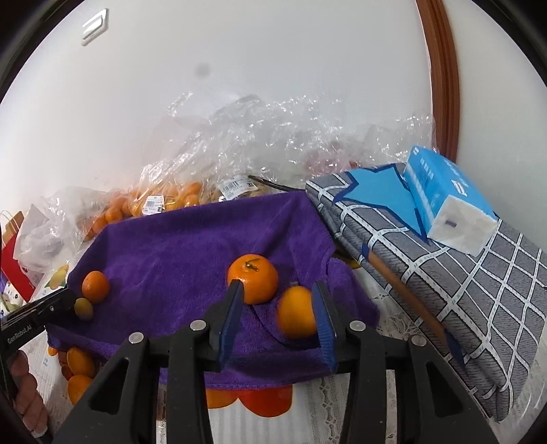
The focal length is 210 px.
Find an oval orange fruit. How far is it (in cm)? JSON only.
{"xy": [257, 273], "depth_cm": 16.0}
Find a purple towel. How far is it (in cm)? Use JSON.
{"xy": [166, 264], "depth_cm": 22.7}
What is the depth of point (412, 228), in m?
0.188
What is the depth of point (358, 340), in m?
0.065
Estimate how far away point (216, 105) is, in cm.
33.8
